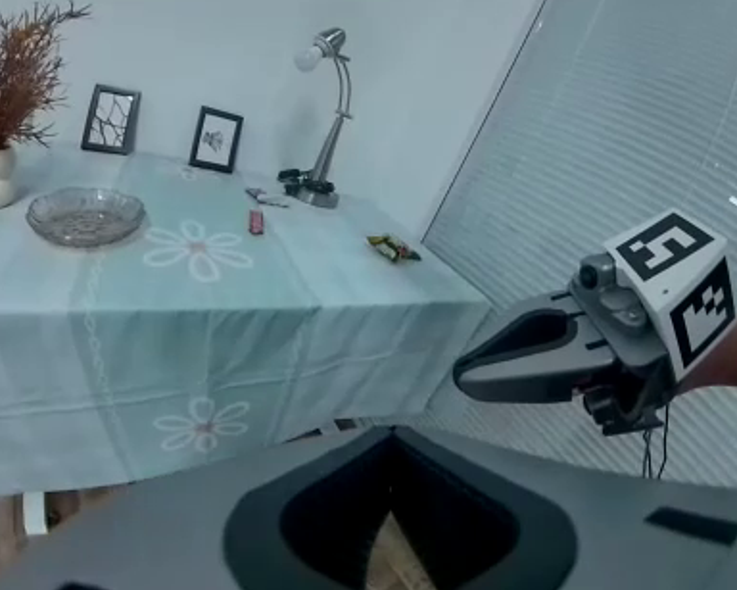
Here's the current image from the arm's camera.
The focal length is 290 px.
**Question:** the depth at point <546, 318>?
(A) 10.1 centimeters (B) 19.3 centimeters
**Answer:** (B)

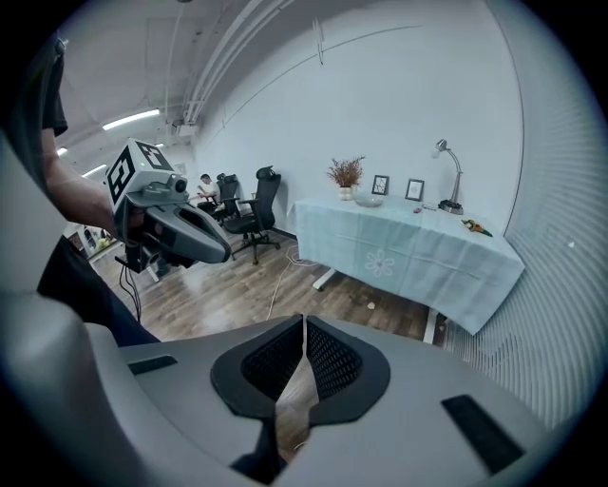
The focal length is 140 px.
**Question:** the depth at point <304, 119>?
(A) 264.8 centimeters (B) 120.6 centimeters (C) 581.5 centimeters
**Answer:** (B)

